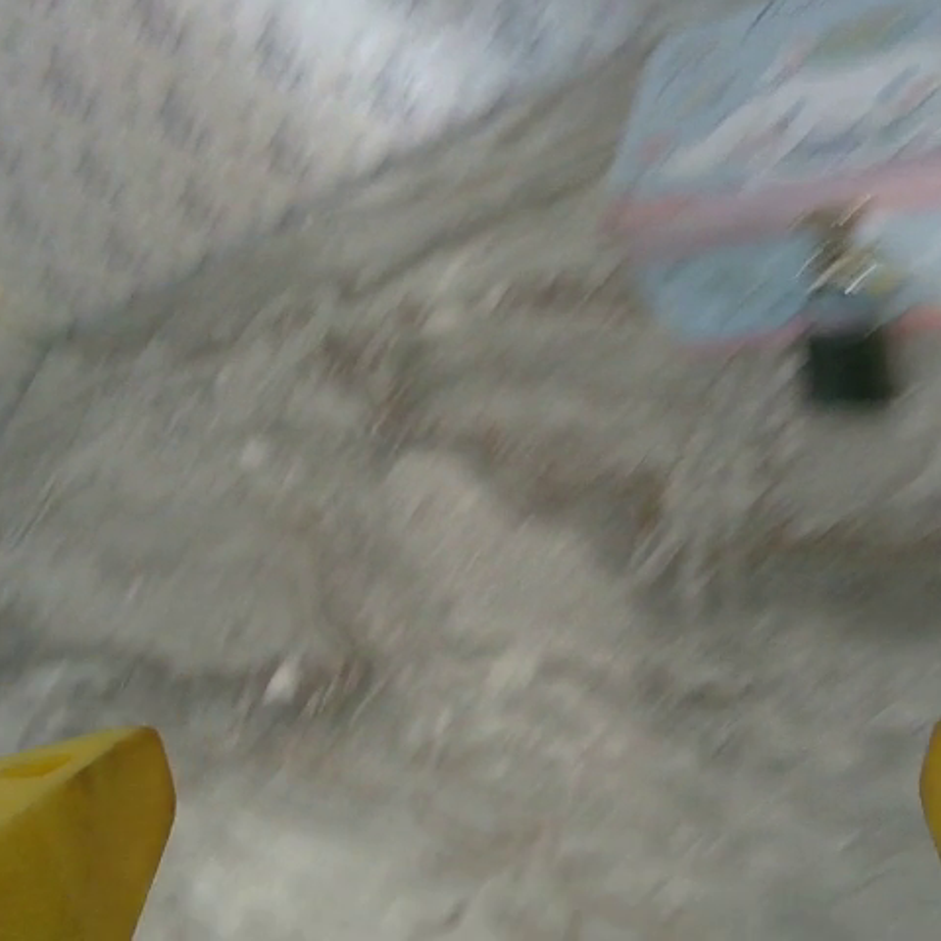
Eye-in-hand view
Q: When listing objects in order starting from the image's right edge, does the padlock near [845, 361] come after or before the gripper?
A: Before.
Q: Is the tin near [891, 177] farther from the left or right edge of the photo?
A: Left.
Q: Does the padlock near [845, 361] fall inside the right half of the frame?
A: Yes.
